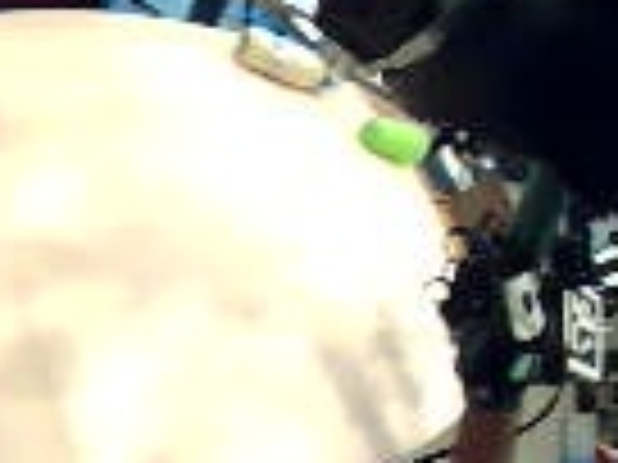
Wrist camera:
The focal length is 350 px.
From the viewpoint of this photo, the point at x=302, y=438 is 10 inches away.
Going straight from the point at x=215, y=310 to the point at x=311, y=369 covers 4 inches.
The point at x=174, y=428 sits 8 inches from the camera.
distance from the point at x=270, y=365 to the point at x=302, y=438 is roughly 2 inches
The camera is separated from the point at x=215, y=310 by 10 inches.
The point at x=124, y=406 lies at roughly 7 inches from the camera.
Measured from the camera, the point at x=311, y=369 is 11 inches away.
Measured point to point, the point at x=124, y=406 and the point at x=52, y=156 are 9 inches apart.
